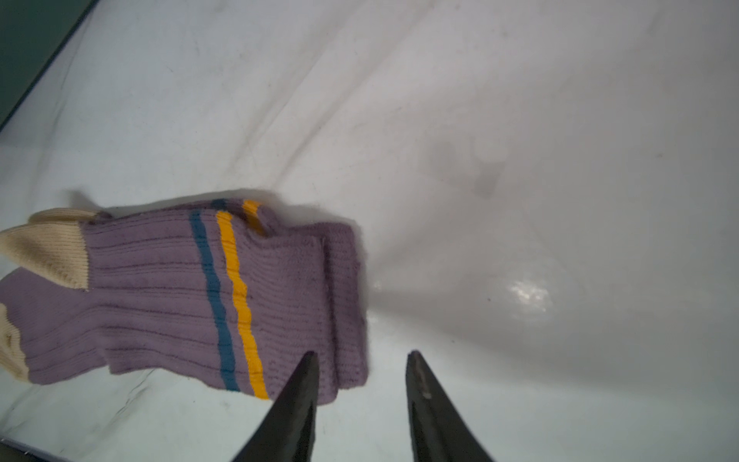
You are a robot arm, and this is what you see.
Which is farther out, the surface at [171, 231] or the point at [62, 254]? point at [62, 254]
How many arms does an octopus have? Eight arms
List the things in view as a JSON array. ["striped purple socks", "pale marbled surface", "two dark gripper fingers"]
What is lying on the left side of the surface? It is a ribbed knit item that looks like a pair of socks.
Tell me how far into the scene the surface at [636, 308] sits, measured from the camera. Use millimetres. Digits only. 78
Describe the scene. Purple ribbed socks with blue and yellow stripes and tan patches lie on a pale, faintly marbled surface. Two dark gripper fingers reach in from the bottom edge. The right side of the surface is empty apart from soft shadows and a bright reflection.
